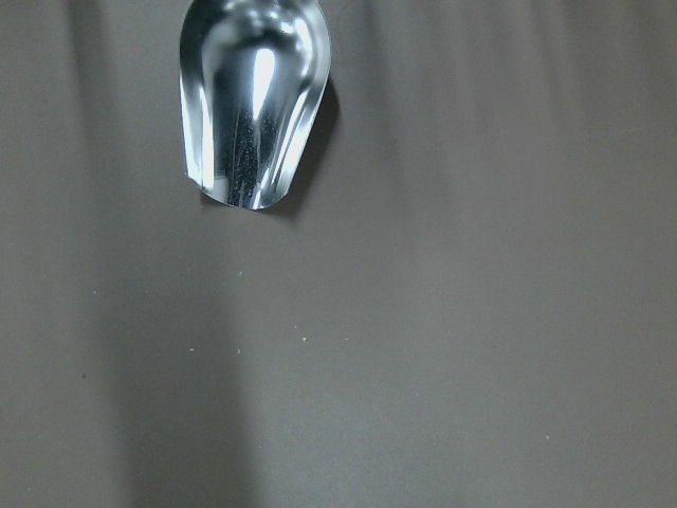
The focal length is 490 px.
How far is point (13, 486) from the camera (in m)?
0.338
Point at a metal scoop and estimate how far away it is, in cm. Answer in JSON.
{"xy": [255, 55], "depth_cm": 32.0}
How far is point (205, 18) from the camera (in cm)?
31.2
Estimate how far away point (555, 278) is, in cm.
35.4
